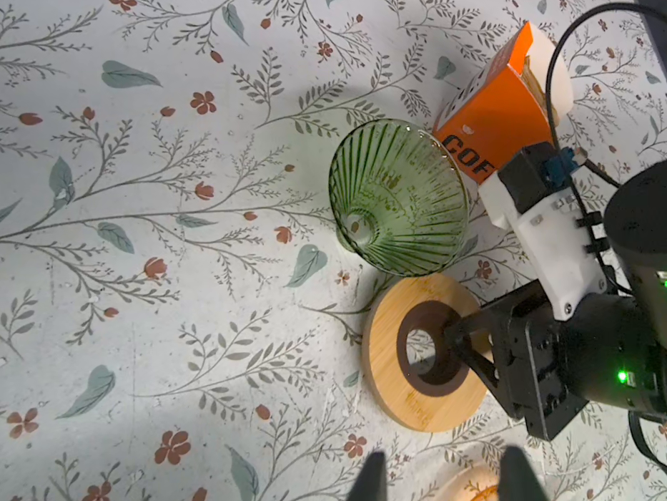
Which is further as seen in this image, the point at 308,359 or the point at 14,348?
the point at 308,359

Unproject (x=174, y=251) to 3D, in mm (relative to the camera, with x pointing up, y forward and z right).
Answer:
(1, 323, -92)

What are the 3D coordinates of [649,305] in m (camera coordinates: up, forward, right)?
(-0.022, 0.175, 0.127)

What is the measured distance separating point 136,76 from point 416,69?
0.725ft

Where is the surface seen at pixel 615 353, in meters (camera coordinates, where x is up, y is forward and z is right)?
(-0.050, 0.226, 0.143)

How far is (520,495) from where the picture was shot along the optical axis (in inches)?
3.09

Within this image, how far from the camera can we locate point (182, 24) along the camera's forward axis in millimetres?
361

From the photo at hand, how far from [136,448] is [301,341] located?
3.90 inches

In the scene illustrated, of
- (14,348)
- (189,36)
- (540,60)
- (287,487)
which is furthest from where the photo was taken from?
(189,36)

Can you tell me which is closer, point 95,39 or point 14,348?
point 14,348

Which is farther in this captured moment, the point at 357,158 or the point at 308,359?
the point at 308,359

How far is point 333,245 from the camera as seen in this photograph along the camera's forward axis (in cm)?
35.8

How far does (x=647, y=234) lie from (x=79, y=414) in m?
0.28

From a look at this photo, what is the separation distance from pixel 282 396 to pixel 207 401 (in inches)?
1.67

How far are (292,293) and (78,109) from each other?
16.4 cm

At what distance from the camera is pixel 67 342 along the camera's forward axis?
29.6 centimetres

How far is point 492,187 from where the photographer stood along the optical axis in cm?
27.8

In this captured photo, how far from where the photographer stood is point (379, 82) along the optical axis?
15.95 inches

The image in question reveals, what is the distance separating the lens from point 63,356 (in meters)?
0.29

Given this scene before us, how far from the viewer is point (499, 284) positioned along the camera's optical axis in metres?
0.40

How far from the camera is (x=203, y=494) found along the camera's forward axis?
0.30m

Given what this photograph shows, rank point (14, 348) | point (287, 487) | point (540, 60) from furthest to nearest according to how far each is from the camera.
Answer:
point (540, 60) → point (287, 487) → point (14, 348)

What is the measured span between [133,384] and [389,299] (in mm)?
150
